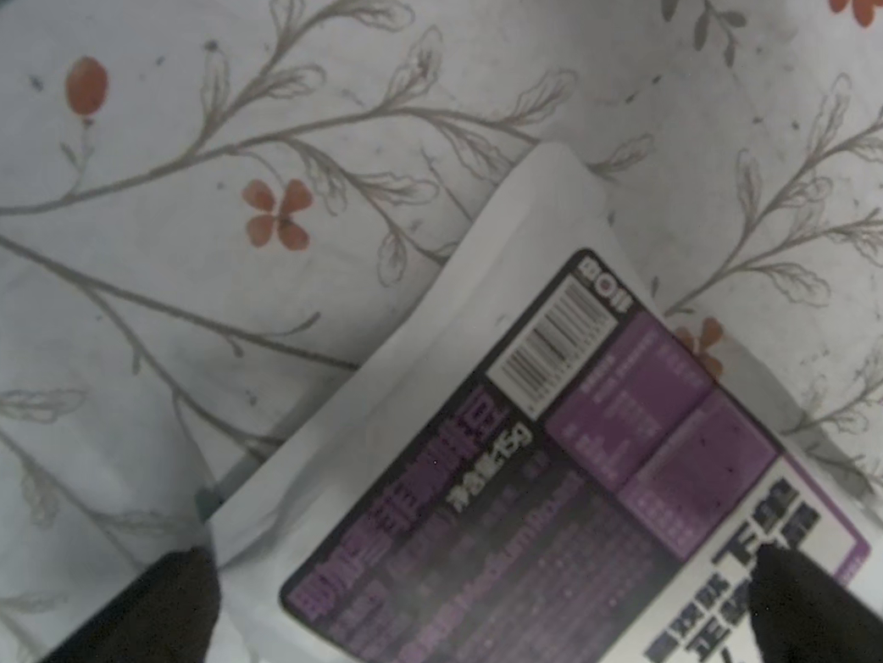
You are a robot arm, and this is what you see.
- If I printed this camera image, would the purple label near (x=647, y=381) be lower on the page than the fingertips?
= no
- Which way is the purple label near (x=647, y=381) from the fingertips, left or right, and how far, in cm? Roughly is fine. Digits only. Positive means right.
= 3
